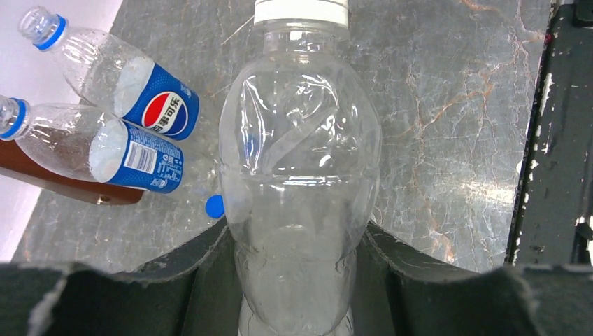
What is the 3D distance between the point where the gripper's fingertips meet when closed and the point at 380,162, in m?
0.207

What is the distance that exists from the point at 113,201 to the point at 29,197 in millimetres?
248

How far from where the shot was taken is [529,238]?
26.9 cm

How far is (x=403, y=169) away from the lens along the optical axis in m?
0.323

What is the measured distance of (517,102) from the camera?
29.9 centimetres

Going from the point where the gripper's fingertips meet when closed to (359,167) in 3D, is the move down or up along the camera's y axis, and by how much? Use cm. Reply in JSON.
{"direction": "up", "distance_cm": 1.9}

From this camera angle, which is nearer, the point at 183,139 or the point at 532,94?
the point at 532,94

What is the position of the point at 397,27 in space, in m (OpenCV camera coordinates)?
(0.117, -0.172, 0.367)

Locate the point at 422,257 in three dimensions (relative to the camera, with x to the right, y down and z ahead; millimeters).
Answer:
(33, 24, 82)

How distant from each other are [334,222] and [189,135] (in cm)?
31.1

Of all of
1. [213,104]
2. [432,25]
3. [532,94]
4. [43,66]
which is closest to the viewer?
[532,94]

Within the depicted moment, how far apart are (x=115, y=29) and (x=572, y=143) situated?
28.64 inches

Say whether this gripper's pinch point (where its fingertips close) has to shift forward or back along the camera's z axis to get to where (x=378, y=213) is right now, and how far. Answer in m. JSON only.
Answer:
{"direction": "forward", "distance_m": 0.172}

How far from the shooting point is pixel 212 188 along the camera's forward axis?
405 mm

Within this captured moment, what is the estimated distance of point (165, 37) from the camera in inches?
20.52

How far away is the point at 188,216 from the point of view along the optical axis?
40.9 centimetres

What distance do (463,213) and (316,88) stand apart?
264 millimetres

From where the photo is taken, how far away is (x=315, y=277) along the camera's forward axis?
3.63 inches

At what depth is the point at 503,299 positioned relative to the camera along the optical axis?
36mm

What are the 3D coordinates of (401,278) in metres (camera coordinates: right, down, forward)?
(0.020, 0.022, 0.061)

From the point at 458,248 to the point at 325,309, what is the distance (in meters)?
0.241

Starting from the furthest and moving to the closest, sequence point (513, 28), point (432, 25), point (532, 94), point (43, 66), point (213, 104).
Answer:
1. point (43, 66)
2. point (213, 104)
3. point (432, 25)
4. point (513, 28)
5. point (532, 94)

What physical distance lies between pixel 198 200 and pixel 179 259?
34.8cm

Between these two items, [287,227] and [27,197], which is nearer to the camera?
[287,227]

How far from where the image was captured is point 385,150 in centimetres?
33.6

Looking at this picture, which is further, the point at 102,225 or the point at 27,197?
the point at 27,197

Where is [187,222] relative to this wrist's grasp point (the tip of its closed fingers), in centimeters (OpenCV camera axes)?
(-15.1, 5.3, 25.7)
